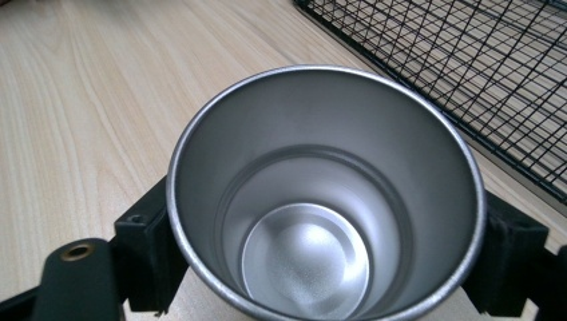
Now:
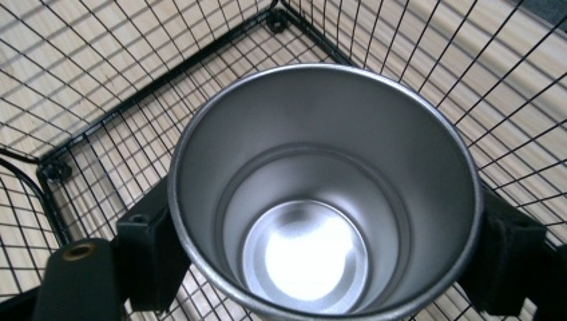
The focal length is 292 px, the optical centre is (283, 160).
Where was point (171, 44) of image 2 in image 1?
out of view
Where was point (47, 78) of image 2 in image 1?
out of view
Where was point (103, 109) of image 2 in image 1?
out of view
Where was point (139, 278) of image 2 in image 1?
on the gripper
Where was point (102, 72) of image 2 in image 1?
out of view
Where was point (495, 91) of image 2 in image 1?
out of view
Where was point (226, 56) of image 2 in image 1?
out of view
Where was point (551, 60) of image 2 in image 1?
out of view
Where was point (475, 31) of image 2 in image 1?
out of view
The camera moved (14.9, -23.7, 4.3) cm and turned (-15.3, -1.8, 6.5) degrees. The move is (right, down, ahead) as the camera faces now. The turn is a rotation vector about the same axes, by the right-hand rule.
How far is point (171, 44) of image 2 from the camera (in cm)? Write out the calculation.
Same point in image 1: out of view, so can't triangulate
Estimated depth ≈ 22.3 cm
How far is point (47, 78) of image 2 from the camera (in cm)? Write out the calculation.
Same point in image 1: out of view, so can't triangulate
Estimated depth ≈ 22.3 cm
